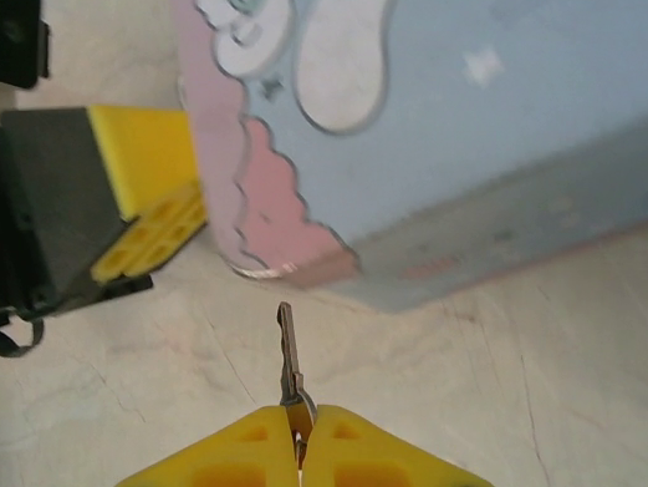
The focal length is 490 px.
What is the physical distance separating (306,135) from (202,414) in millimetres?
184

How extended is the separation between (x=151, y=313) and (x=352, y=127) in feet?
0.73

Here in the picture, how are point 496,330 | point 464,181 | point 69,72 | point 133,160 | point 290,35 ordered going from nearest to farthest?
point 464,181 → point 290,35 → point 133,160 → point 496,330 → point 69,72

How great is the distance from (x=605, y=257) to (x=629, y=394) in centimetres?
3.7

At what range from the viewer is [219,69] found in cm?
11.0

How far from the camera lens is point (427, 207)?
8.2 centimetres

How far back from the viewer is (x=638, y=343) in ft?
0.44

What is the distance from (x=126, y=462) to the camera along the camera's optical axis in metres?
0.27

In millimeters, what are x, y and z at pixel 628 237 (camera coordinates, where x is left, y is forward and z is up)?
(-84, 140, 2)

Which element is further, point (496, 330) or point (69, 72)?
point (69, 72)

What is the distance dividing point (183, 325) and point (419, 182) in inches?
7.98

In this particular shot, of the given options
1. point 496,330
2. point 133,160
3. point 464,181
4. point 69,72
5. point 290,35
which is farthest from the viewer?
point 69,72

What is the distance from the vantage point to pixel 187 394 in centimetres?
24.4

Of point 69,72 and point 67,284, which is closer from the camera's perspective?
point 67,284

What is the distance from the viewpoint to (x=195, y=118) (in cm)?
11.2

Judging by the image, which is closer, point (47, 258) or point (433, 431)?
point (47, 258)

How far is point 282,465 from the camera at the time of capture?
6.9 centimetres

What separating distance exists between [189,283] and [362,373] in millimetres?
116

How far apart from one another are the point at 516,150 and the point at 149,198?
9.9 centimetres

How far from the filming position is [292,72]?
0.324ft

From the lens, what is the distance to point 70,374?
0.32 m

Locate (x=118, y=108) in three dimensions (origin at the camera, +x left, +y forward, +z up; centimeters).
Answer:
(5.9, 13.6, 3.8)

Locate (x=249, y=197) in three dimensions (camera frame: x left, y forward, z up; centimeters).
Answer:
(1.5, 9.9, 0.9)
